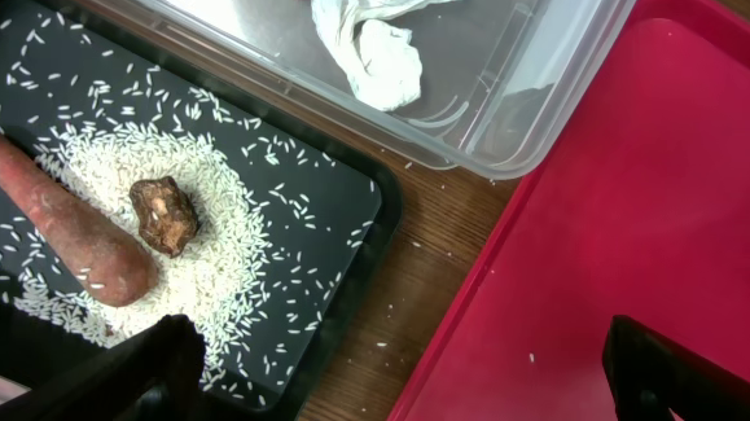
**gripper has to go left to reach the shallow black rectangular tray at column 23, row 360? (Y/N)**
Y

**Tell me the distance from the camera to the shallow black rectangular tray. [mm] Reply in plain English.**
The estimated depth of the shallow black rectangular tray from the camera is 242 mm.

